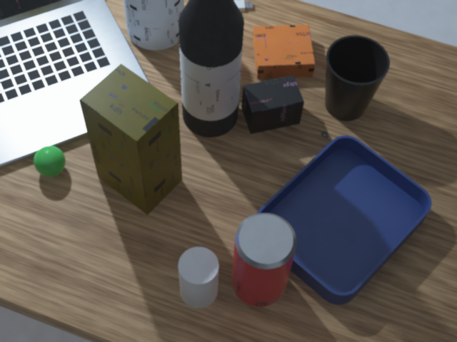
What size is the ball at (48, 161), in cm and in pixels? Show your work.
Real size ≈ 3.9 cm
Edges: (33, 161), (65, 161)
Size in the image = 65 - 33 = 32 px
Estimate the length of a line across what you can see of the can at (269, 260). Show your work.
Real size ≈ 6.3 cm
Edges: (233, 257), (291, 262)
Size in the image = √((291 - 233)² + (262 - 257)²) = 58 px
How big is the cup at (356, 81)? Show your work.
Real size ≈ 11.3 cm
Edges: (356, 119), (358, 35)
Size in the image = √((358 - 356)² + (119 - 35)²) = 84 px
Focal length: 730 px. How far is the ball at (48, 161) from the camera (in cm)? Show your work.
Distance from the camera = focal length · real size / size in the image = 730 · 3.9 / 32 = 89.0 cm
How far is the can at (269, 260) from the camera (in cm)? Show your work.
Distance from the camera = focal length · real size / size in the image = 730 · 6.3 / 58 = 79.3 cm
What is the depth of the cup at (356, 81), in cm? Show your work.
Distance from the camera = focal length · real size / size in the image = 730 · 11.3 / 84 = 98.2 cm
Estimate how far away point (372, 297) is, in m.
0.88
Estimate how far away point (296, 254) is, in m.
0.90
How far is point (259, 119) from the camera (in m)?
0.96
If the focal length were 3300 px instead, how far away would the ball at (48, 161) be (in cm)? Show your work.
Distance from the camera = focal length · real size / size in the image = 3300 · 3.9 / 32 = 402.2 cm
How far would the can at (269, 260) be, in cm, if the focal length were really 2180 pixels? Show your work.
Distance from the camera = focal length · real size / size in the image = 2180 · 6.3 / 58 = 236.8 cm
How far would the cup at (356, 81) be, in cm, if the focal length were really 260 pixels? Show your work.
Distance from the camera = focal length · real size / size in the image = 260 · 11.3 / 84 = 35.0 cm
